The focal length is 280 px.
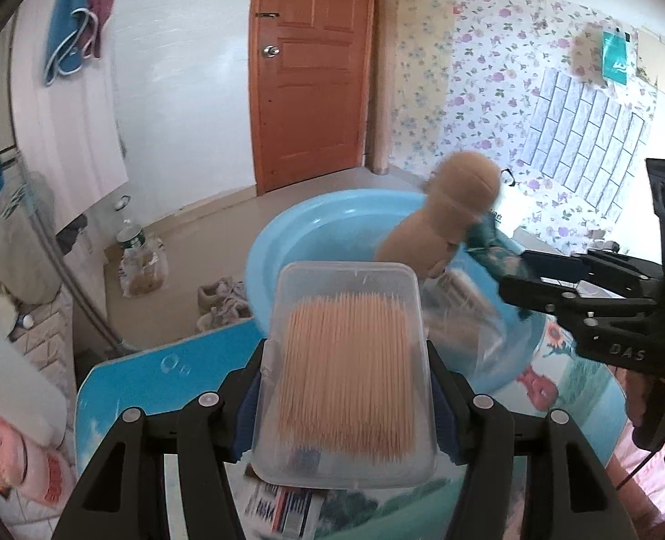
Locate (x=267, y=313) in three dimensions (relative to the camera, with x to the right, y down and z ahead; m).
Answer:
(-0.041, 0.027, 0.169)

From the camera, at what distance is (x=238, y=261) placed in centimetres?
120.8

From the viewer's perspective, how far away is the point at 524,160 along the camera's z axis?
3.856 feet

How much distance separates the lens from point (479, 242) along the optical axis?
166mm

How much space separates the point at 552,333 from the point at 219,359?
383 millimetres

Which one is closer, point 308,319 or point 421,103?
point 308,319

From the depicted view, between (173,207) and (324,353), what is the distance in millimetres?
1563

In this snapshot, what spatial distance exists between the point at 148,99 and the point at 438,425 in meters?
1.50

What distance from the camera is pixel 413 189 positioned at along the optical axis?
1.77m

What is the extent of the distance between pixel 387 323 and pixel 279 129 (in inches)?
65.58

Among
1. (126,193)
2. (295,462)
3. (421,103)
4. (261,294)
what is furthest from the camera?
(421,103)

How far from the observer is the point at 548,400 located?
198 millimetres

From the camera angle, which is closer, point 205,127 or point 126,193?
point 126,193

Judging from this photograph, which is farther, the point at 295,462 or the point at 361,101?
the point at 361,101

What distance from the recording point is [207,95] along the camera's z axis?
3.653 feet

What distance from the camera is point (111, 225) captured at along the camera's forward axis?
3.602 ft

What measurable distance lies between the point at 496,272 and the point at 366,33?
6.583 feet

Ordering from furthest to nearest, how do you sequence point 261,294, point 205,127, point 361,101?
point 361,101, point 205,127, point 261,294

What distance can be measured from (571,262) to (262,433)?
216 mm

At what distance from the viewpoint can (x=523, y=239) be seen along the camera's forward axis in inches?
52.97

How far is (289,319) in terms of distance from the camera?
0.365ft

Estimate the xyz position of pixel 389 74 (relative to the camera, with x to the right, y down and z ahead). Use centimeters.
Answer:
(37.0, -132.8, 153.6)

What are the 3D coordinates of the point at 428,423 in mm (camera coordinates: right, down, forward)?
(32, 52, 81)
